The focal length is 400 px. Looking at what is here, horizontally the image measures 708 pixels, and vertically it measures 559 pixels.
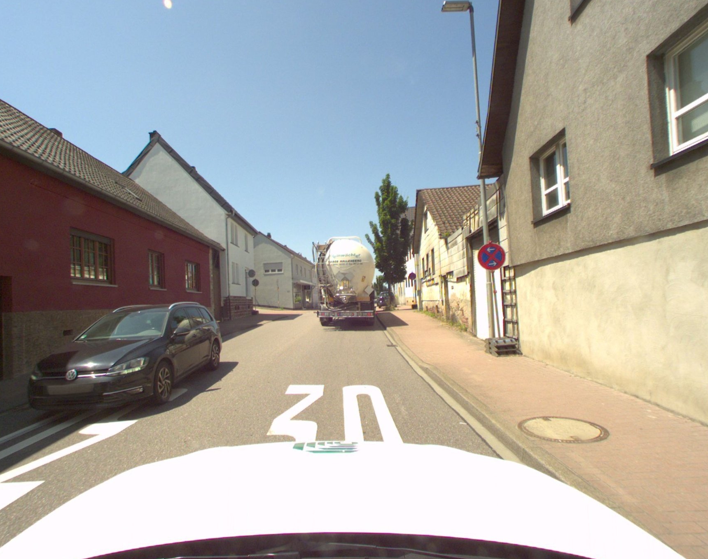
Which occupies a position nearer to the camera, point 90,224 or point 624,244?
point 624,244

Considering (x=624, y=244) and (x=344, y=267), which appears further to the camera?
(x=344, y=267)

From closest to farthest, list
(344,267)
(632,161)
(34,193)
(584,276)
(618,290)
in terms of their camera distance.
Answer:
(632,161), (618,290), (584,276), (34,193), (344,267)

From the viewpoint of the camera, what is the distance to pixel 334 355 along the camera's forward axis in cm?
986

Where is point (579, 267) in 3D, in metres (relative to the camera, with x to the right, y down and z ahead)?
(3.21, -0.16, 6.10)

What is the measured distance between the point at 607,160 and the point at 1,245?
10706mm

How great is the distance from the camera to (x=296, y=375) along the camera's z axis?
7460mm

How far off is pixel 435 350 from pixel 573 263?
4472 mm

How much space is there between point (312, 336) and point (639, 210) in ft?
34.7

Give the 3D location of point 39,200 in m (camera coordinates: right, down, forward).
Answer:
(-7.49, -1.84, 8.87)

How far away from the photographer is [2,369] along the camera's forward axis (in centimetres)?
770

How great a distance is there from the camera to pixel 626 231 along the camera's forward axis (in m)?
4.96

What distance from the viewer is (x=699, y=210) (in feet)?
13.0

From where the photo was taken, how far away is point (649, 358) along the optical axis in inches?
188

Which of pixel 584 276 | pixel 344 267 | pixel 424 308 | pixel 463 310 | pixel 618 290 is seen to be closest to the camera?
pixel 618 290

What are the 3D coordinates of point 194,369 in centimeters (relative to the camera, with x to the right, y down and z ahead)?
(-284, 156, 674)

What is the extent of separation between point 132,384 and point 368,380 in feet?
12.4

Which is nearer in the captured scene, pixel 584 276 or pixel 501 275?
pixel 584 276

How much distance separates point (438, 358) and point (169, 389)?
541 centimetres

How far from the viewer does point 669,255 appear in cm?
440

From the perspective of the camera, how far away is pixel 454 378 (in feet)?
21.7

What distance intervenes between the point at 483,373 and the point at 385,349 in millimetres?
4291

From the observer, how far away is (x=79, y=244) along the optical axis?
414 inches
